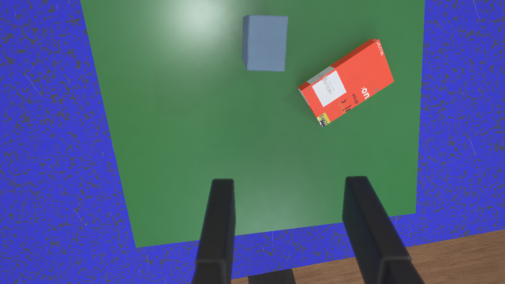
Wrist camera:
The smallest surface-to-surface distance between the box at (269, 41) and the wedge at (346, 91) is 41 mm.
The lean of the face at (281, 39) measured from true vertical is 89°.
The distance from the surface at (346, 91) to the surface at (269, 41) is 137 mm.
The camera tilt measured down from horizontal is 72°.
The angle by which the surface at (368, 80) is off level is 21°.
